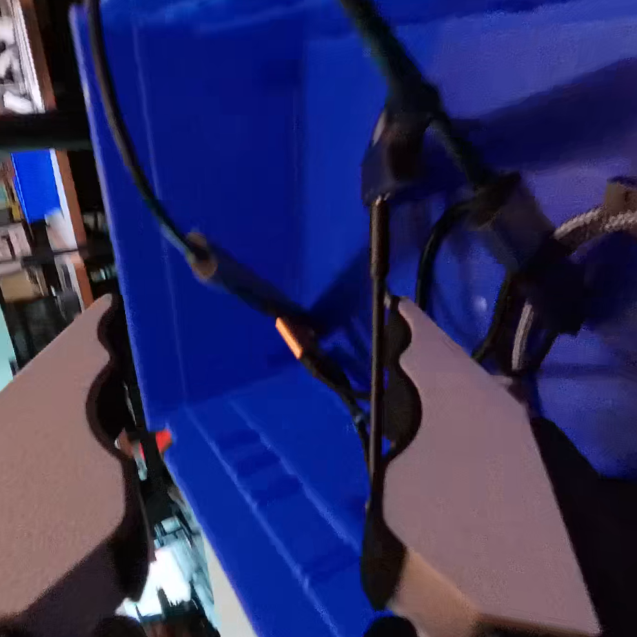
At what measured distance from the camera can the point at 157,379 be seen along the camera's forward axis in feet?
0.943

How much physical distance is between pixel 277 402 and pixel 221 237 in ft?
0.326

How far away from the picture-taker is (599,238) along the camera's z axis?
0.504 ft

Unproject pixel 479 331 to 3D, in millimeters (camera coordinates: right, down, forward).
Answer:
(59, 6, 202)

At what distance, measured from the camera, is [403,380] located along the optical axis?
10.4 cm

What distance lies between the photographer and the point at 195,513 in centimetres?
23.6

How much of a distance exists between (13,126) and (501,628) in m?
0.708

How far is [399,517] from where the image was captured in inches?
2.90

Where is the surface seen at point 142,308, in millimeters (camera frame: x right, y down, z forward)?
(-95, -5, 270)

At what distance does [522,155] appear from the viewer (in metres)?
0.170

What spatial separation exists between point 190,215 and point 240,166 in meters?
0.035

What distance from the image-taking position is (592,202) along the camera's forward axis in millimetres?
156

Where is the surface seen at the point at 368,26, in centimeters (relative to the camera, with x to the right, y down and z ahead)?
(0.8, -5.0, 9.6)

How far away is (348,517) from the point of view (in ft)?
0.717

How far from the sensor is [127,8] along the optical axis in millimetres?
194
